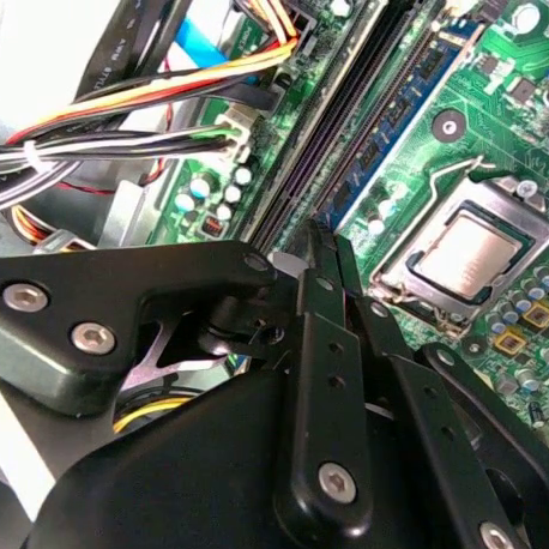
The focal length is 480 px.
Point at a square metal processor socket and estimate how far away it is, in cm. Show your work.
Location: (471, 252)
Edge pixels: (444, 287), (493, 227)
Span in pixels = √((493 − 444)² + (287 − 227)²) = 77 px
True span ≈ 3.2 cm
Depth = focal length × true span / span in pixels = 480 × 3.2 / 77 = 19.9 cm
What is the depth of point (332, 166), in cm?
18.2
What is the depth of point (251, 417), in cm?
8.0
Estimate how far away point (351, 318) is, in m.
0.134
